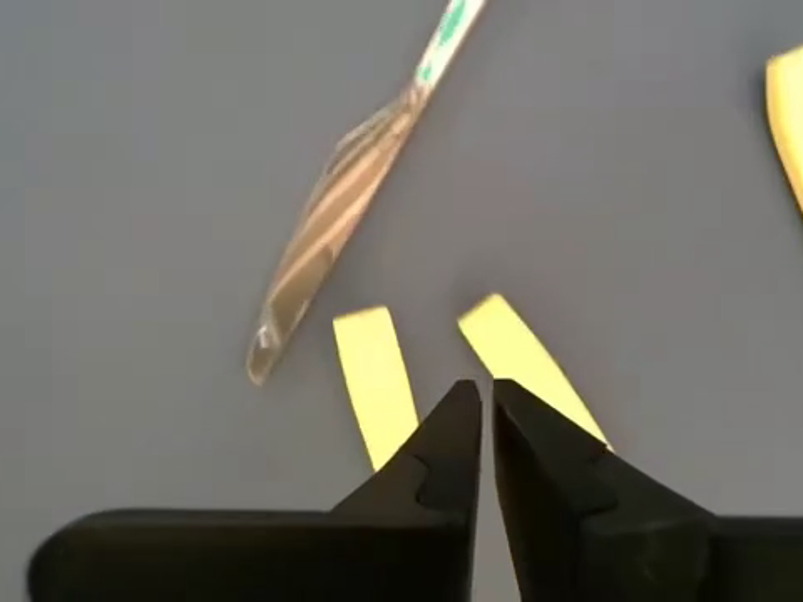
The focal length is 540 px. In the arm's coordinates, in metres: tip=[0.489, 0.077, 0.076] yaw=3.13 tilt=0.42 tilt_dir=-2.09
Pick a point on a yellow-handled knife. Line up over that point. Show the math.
Yellow-handled knife: pixel (800, 124)
Where the gripper would land: (415, 366)
Offset right in the image ≈ 0.144 m
Offset up in the image ≈ 0.088 m
Image right, in the arm's axes = (cos(yaw), sin(yaw)) = (cos(3.13), sin(3.13)) = (-1.000, 0.012)
Image up, in the arm's axes = (-sin(yaw), cos(yaw)) = (-0.012, -1.000)
Move = offset right × image right + offset up × image up = 0.144 × (-1.000, 0.012) + 0.088 × (-0.012, -1.000) = (-0.145, -0.086) m
Goal = tip + move = (0.489, 0.077) + (-0.145, -0.086) = (0.344, -0.009) m
Distance to move = √((-0.145)² + (-0.086)²) = 0.169 m
Lined up before moving (within 0.02 m)? 0.169 ≥ 0.02, so no
